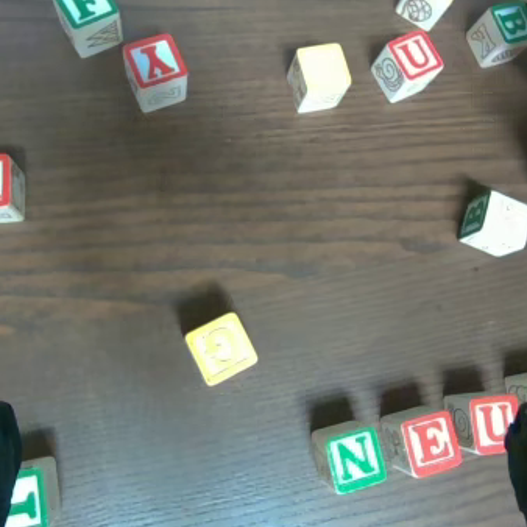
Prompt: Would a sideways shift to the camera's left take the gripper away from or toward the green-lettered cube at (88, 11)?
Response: Toward.

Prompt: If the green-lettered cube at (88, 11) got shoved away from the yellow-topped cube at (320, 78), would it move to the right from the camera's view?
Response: No.

